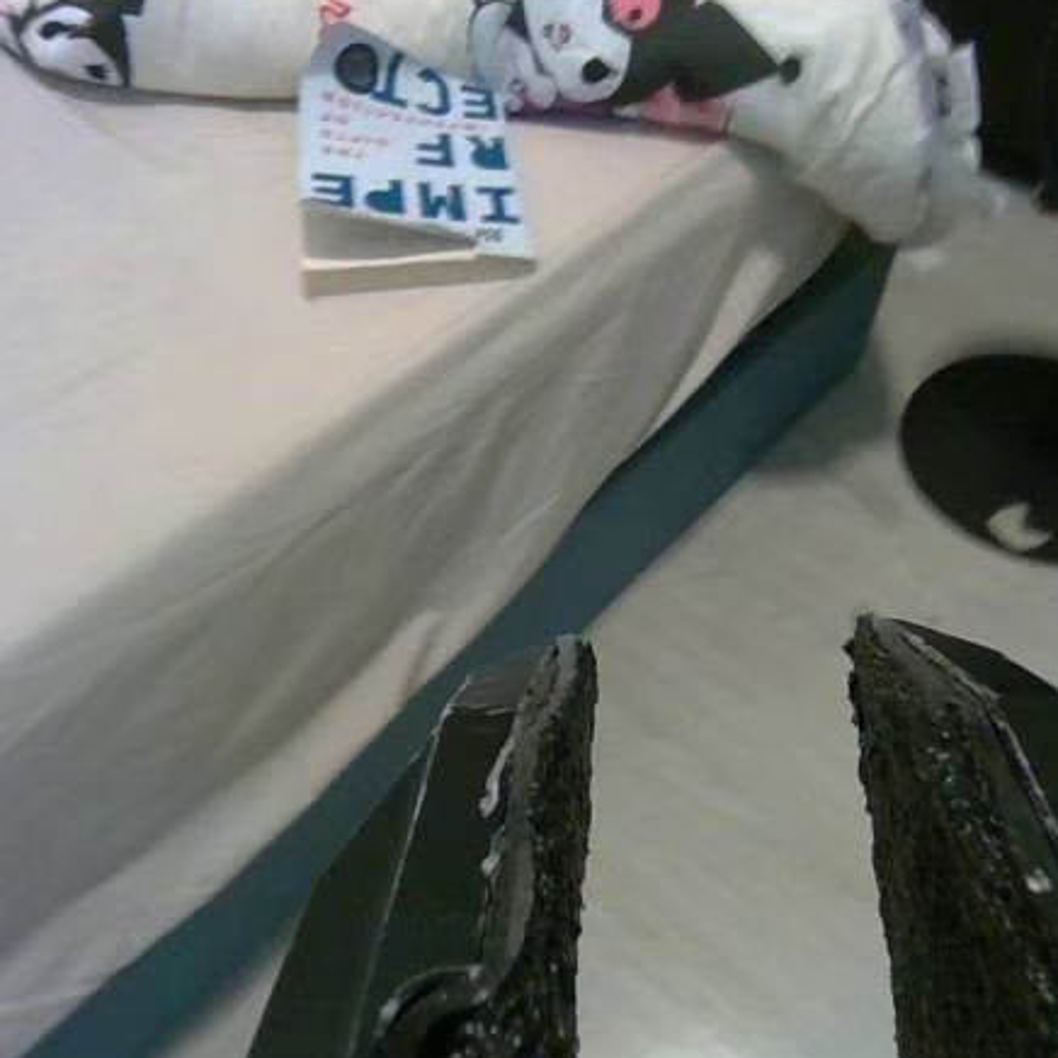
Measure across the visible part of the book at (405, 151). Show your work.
Physical span ≈ 14.5 cm
Opposite edges: (301, 159), (511, 144)
Apparent span = √((511 - 301)² + (159 - 144)²) = 211 px
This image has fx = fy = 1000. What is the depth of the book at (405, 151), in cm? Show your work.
Distance from the camera = focal length × physical span / apparent span = 1000 × 14.5 / 211 = 68.7 cm
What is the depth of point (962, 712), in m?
0.08
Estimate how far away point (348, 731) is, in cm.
66.0
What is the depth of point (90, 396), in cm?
56.9
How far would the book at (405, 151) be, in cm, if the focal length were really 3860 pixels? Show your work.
Distance from the camera = focal length × physical span / apparent span = 3860 × 14.5 / 211 = 265.3 cm
